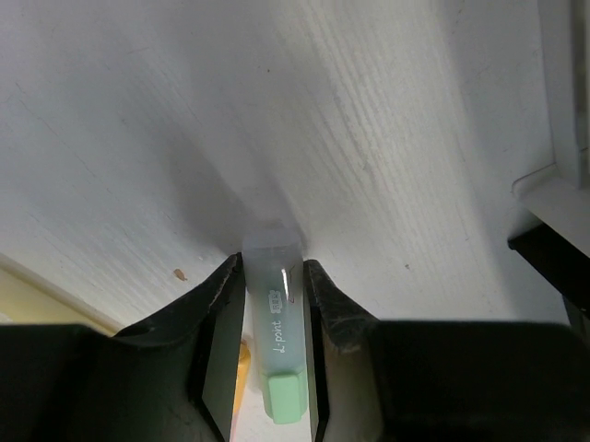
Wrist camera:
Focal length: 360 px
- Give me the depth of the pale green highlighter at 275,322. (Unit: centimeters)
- About 15.0 centimeters from the camera.
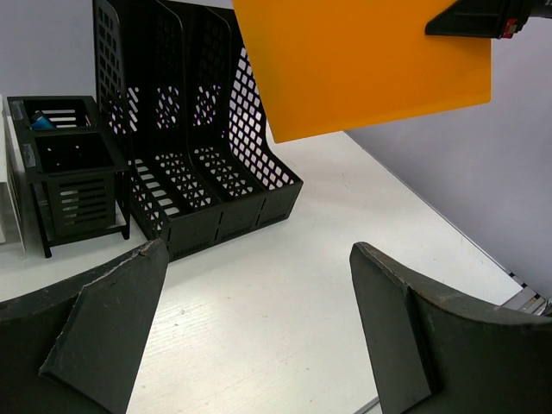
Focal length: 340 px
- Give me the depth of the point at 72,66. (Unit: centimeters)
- About 63.7 centimeters from the camera.
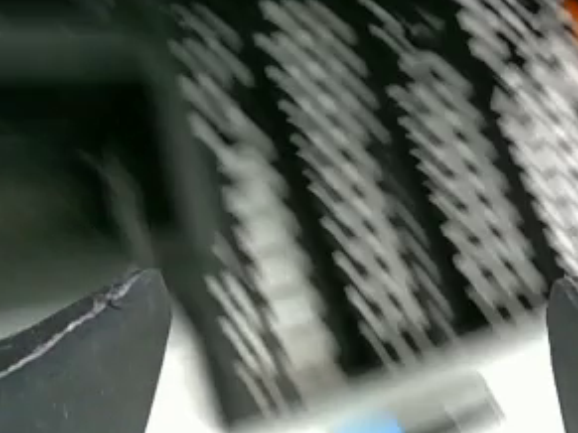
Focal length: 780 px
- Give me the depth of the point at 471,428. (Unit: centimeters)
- About 46.3 centimeters from the camera.
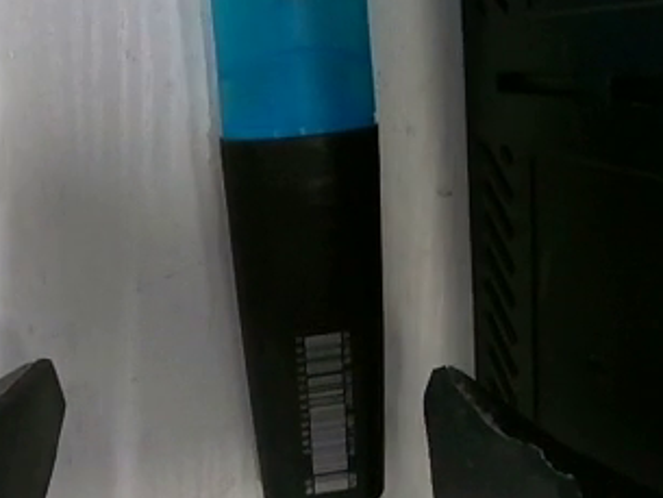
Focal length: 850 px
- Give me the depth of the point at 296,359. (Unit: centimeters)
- About 15.1 centimeters from the camera.
